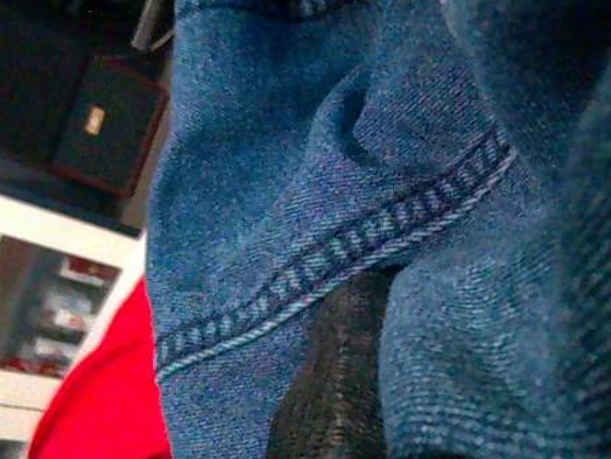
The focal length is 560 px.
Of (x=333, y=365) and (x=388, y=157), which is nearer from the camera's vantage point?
(x=333, y=365)

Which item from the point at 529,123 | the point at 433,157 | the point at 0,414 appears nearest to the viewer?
the point at 529,123

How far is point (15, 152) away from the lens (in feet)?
3.44

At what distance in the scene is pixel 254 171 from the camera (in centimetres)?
12.2

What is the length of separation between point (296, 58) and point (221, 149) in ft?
0.09

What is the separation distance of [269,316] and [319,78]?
5.5 centimetres

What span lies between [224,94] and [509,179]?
0.07m

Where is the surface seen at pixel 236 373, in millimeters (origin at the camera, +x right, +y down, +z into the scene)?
(-12, 26, 101)

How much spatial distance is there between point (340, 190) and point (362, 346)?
1.47 inches

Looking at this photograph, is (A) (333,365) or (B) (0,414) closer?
(A) (333,365)

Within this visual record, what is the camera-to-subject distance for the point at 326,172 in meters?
0.10

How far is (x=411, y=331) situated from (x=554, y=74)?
3.1 centimetres

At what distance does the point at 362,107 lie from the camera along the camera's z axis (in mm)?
109

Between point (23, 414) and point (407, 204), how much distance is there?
1.16m

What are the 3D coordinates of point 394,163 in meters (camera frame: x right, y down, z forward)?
(0.015, -0.011, 0.096)

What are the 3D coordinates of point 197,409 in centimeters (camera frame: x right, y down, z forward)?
(-2.0, 3.4, 10.4)

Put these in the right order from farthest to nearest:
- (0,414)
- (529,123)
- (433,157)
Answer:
(0,414)
(433,157)
(529,123)

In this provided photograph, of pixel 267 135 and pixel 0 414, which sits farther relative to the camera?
pixel 0 414

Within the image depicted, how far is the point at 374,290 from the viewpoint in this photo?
0.08m

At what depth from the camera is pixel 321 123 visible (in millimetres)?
109

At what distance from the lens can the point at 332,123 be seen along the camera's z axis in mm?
106

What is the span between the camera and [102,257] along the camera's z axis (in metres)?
1.10

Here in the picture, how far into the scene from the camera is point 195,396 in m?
0.10
